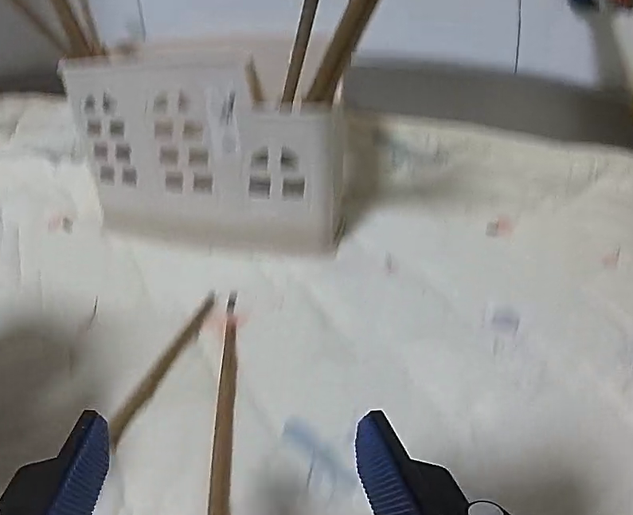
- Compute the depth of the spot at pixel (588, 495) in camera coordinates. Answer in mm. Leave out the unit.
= 188
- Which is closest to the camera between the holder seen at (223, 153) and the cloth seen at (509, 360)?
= cloth
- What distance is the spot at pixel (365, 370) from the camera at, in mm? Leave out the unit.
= 255
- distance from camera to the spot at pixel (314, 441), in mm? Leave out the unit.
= 219
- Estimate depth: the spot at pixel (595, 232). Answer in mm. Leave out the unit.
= 360
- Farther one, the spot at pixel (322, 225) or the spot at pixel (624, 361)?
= spot at pixel (322, 225)
